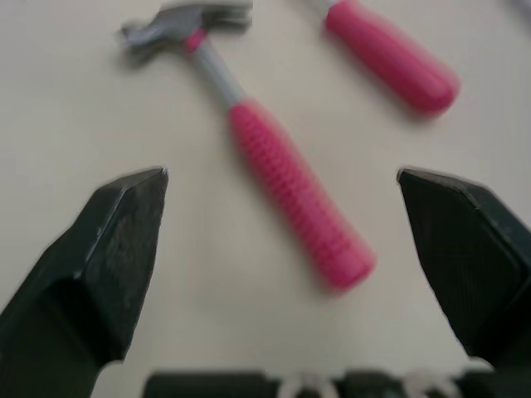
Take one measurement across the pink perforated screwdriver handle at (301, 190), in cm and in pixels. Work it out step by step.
Real span: about 2.1 cm
Endpoints: (280, 206), (316, 180)
Span in pixels = sqrt((316 - 280)^2 + (206 - 180)^2) = 44 px
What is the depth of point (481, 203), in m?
0.07
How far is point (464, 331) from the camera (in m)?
0.07
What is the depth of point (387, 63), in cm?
18.3
